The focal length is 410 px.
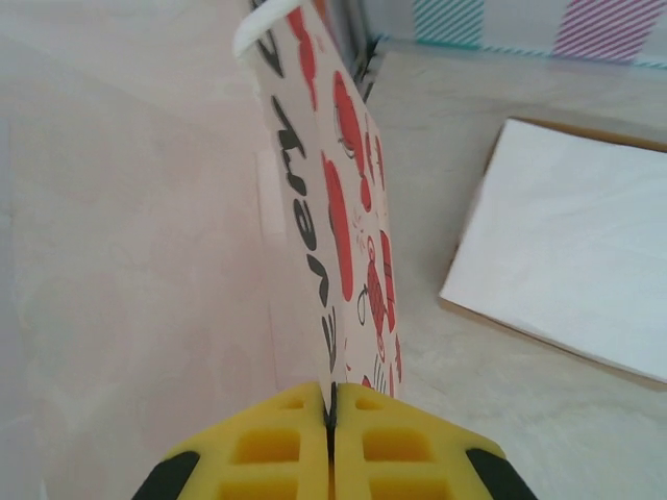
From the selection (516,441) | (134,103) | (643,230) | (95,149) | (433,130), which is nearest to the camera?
(95,149)

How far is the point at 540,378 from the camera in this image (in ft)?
1.285

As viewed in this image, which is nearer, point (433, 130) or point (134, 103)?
point (134, 103)

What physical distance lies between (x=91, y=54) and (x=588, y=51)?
1.715ft

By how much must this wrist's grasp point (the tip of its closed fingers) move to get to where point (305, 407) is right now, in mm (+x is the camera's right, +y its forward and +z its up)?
(-5, -16, 6)

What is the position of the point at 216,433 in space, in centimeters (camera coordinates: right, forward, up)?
(-1.9, 6.8, -3.0)

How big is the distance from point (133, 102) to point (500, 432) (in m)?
0.427

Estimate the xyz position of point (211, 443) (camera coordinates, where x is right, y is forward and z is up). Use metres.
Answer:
(-0.019, 0.065, -0.031)

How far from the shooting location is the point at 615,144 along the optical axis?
0.386 meters

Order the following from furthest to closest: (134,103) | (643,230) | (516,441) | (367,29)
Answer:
(367,29) > (516,441) > (643,230) > (134,103)

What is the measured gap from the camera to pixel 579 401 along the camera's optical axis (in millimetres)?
378

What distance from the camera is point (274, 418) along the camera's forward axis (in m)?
0.073

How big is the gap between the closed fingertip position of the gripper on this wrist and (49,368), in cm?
26.1

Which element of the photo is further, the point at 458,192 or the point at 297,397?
the point at 458,192

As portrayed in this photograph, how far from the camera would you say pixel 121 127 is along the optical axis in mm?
293

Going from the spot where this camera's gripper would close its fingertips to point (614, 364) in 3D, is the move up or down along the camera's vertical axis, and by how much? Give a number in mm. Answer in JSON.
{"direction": "down", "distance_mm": 57}

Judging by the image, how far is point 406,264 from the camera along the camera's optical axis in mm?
460

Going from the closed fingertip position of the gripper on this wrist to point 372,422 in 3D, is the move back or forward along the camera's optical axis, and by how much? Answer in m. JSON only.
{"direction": "back", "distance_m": 0.022}

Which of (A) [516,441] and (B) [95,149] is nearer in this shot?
(B) [95,149]

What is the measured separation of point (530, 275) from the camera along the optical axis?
0.369 m

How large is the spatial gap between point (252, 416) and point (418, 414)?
30mm

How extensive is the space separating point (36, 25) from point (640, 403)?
53.5cm

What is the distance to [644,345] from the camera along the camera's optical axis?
33.0cm

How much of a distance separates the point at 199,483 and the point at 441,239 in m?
0.431

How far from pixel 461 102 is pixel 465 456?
1.686 ft

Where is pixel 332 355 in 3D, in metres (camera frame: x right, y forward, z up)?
(0.001, 0.087, -0.022)

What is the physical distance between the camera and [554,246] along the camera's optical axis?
37.2cm
